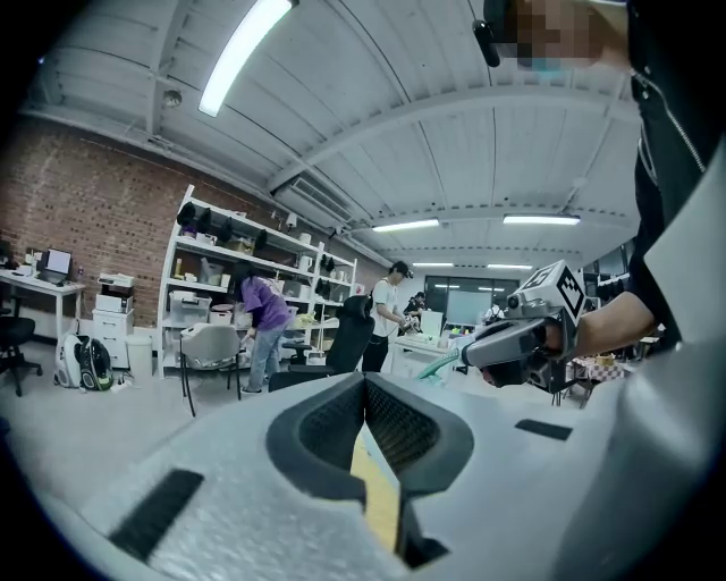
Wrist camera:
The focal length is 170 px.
measured depth of pixel (241,247)	1.78 meters.
pixel (403,356) distance to camera	1.71 meters.
spatial distance pixel (403,356) to pixel (516,284)	5.03 meters.
deeper object, pixel (252,169) vs pixel (366,236)	Pixel (366,236).
pixel (516,284) depth (from camera)	4.21 meters.
distance between pixel (252,169) and pixel (241,247)	1.55 meters.
pixel (498,194) camera depth	2.00 meters.
pixel (347,173) distance to camera	2.26 meters.
